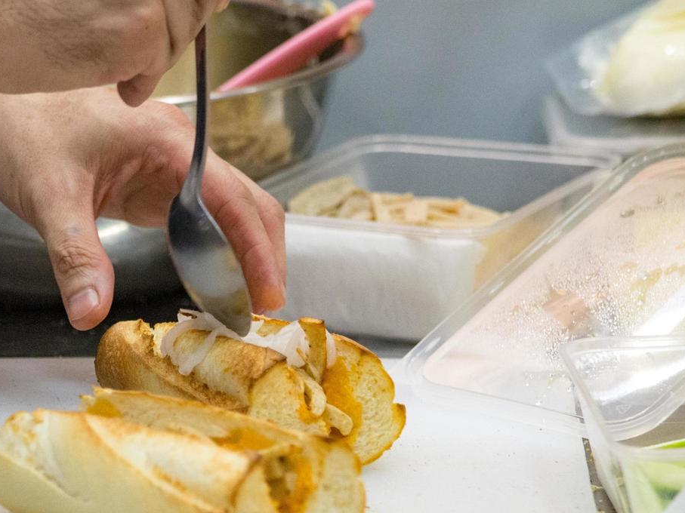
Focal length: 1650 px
- distance from camera to the split bread roll at x=179, y=481 (cm)? Answer in a sentence.
- The split bread roll at x=179, y=481 sits 60.7 cm from the camera.
- Order point x=676, y=474 and point x=624, y=271 by distance to the camera: which is closest? Answer in a sentence.
- Measured from the camera, the closer of point x=676, y=474 and point x=624, y=271 is point x=676, y=474.
- What's the distance from my viewpoint to the metal spoon (cm)? Answer in a sentence.
- The camera sees the metal spoon at a depth of 69.2 cm.
